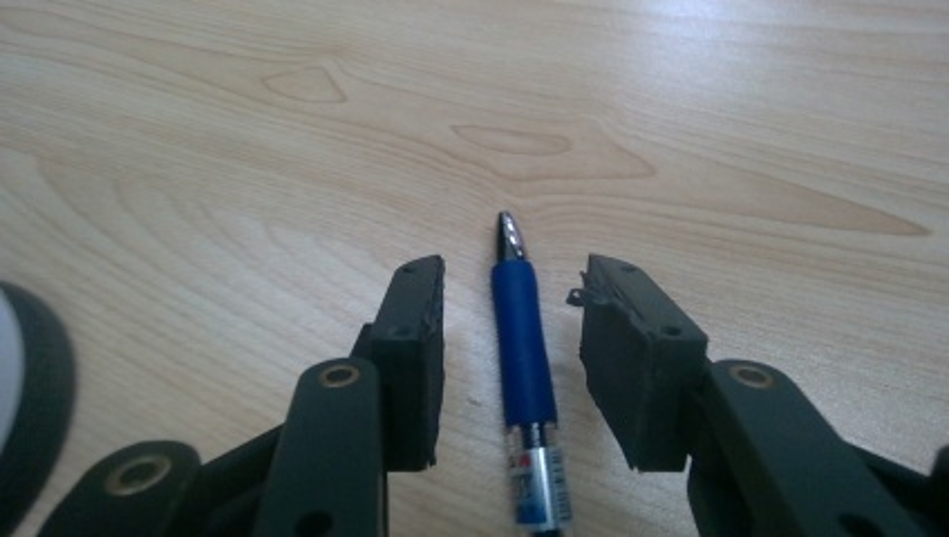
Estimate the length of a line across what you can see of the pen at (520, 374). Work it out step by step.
Actual size ≈ 1.1 cm
Edges: (501, 377), (550, 370)
Size in pixels = sqrt((550 - 501)^2 + (377 - 370)^2) = 49 px
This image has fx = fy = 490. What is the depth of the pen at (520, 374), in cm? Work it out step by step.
Distance from the camera = focal length * actual size / size in pixels = 490 * 1.1 / 49 = 11.0 cm
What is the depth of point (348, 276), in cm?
13.2
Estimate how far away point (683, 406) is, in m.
0.070
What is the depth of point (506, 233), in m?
0.128
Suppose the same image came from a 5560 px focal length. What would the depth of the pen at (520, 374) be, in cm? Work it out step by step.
Distance from the camera = focal length * actual size / size in pixels = 5560 * 1.1 / 49 = 124.8 cm
